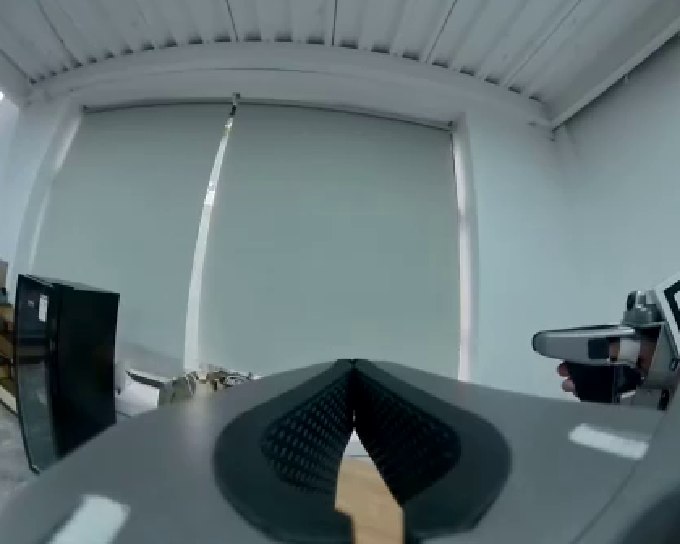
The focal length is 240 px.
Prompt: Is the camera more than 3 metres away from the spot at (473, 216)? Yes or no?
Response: No

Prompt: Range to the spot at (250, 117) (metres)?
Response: 1.57 metres

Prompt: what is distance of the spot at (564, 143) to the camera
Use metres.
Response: 1.45 metres

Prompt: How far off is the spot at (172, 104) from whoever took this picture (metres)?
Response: 1.53 metres

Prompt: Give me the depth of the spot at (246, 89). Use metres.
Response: 1.49 metres

